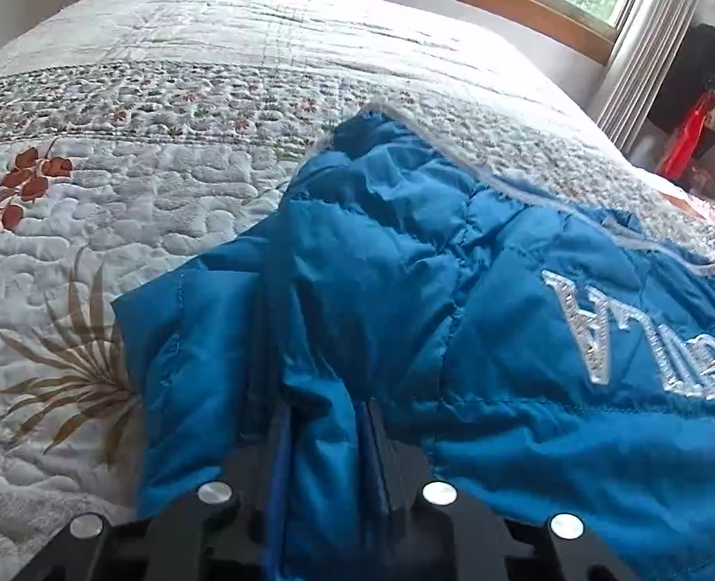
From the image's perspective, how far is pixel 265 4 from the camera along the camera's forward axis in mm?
612

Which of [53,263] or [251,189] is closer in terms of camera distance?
[53,263]

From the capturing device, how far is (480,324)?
0.139 m

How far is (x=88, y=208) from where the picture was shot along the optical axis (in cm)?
21.0

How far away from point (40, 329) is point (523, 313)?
0.208 meters

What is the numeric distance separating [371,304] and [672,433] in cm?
13.0

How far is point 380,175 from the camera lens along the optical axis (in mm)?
170

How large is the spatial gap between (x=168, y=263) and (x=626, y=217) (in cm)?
35.7

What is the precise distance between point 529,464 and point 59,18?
867 millimetres

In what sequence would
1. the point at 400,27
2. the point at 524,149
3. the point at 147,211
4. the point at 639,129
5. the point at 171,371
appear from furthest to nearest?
1. the point at 639,129
2. the point at 400,27
3. the point at 524,149
4. the point at 147,211
5. the point at 171,371

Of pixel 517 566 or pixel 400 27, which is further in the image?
pixel 400 27

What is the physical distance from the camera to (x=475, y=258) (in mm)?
160

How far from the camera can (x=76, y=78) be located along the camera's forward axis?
1.035 ft

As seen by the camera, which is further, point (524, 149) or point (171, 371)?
point (524, 149)

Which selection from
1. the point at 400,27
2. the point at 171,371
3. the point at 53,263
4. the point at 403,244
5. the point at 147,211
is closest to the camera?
the point at 171,371

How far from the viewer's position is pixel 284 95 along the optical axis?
0.341m

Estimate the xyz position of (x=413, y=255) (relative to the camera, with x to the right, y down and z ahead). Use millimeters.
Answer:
(20, -12, 149)

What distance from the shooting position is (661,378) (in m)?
0.144

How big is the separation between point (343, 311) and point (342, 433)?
3.8cm

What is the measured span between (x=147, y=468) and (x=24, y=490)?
0.225 ft

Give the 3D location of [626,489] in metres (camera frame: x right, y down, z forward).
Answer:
(0.095, 0.066, 0.112)

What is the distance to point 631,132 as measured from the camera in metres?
1.739

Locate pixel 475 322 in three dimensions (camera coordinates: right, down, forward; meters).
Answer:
(0.040, 0.011, 0.139)
